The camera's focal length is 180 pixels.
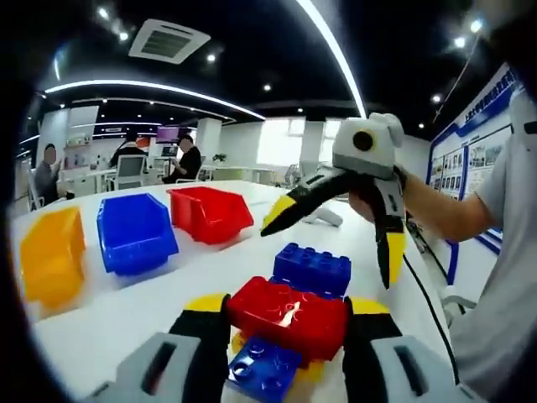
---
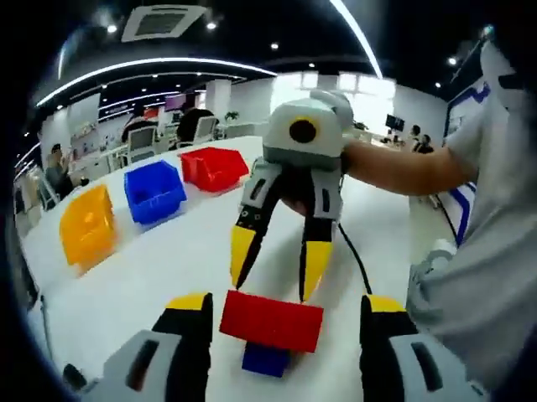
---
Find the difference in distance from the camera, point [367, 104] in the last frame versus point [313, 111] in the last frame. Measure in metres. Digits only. 3.466
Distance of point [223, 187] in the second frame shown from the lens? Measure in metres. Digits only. 0.388
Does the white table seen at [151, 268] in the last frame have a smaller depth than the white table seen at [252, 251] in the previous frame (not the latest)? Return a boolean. true
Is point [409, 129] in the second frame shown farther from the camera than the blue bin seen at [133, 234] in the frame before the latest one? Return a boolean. true
